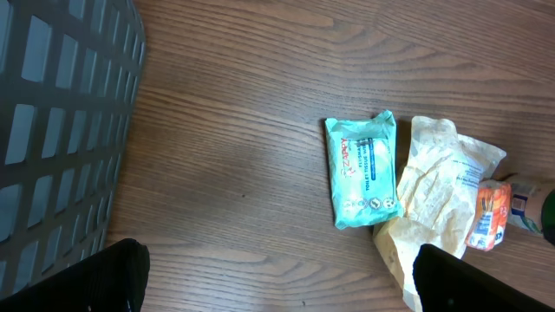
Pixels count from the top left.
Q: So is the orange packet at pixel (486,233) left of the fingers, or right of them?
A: right
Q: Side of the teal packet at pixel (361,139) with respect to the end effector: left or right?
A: right
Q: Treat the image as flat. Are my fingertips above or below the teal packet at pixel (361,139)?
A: below
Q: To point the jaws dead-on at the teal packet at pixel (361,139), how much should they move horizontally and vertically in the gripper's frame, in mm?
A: 89 to the right, 45 down
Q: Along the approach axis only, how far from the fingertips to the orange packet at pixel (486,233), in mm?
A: 170
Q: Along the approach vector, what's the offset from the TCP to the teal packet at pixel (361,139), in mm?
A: 213
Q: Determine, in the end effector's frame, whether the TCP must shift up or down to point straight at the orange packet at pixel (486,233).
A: down
